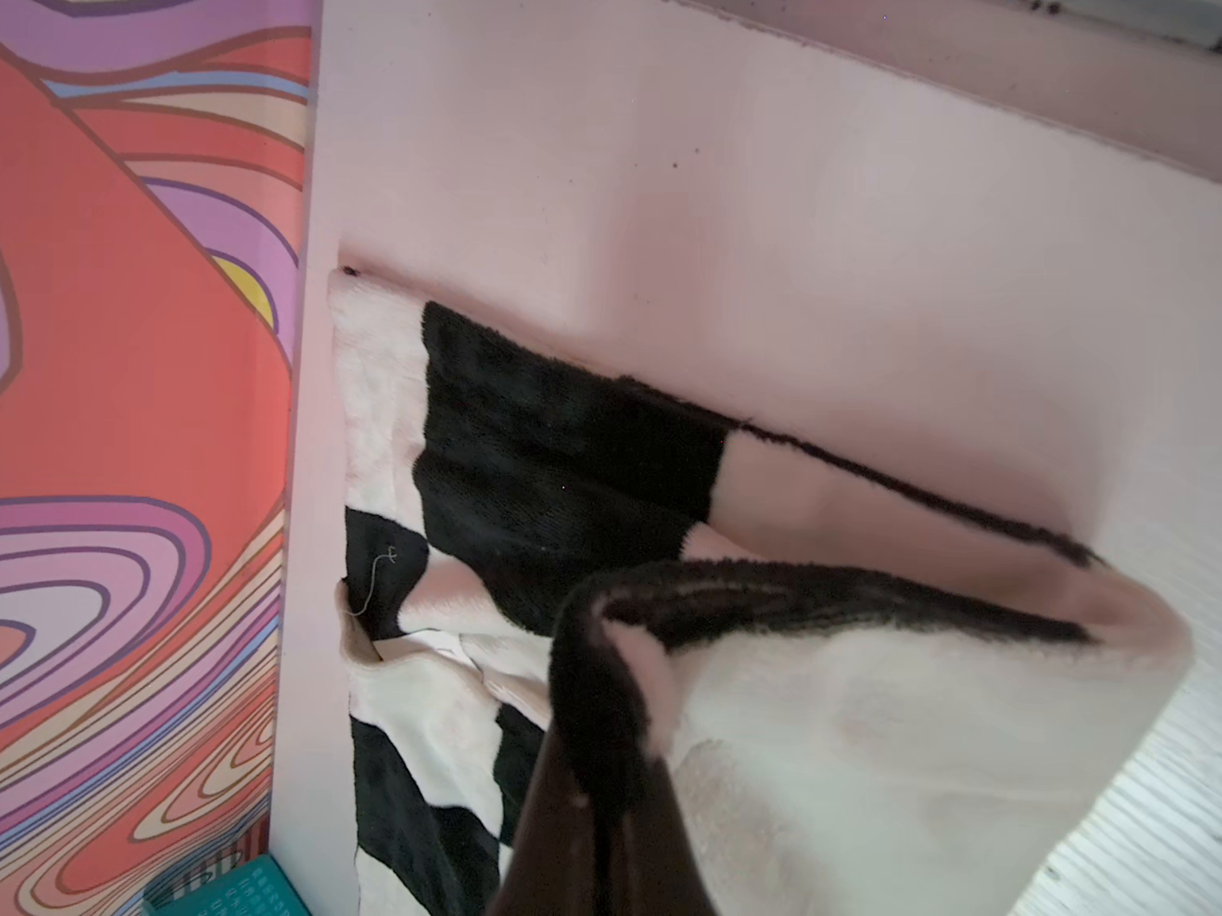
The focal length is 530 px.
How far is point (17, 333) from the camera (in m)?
0.256
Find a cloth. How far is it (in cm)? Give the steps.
Position in the image: (534, 471)
Edge pixels: (338, 592), (1151, 592)
Apparent size = 1151 − 338 = 813 px
True size ≈ 37.7 cm
Distance from the camera = focal length × true size ÷ apparent size = 530 × 37.7 ÷ 813 = 24.6 cm
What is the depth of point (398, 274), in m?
0.262
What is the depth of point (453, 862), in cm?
35.7
